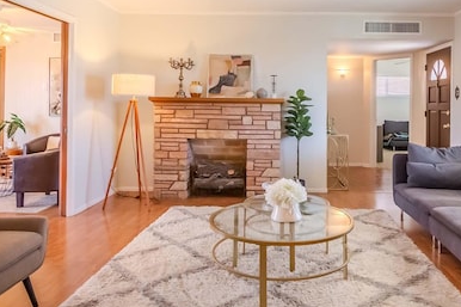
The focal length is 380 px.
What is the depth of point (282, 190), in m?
2.621
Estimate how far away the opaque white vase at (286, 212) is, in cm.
263.3
